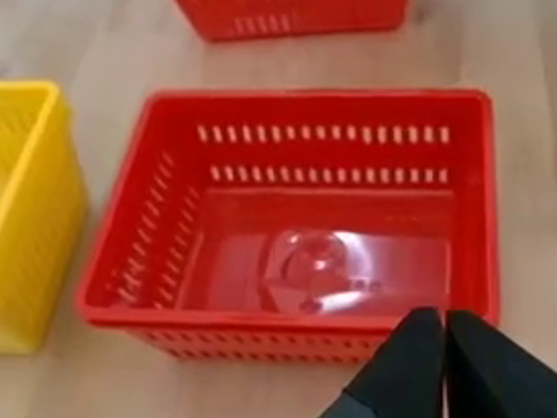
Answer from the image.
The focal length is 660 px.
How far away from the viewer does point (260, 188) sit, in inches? about 13.1 inches
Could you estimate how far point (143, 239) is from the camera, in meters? about 0.287 meters
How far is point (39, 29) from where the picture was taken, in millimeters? about 458 millimeters
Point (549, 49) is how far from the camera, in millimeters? about 367 millimeters
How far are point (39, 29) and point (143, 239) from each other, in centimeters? about 23.6 centimeters
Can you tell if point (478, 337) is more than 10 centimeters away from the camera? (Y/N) N
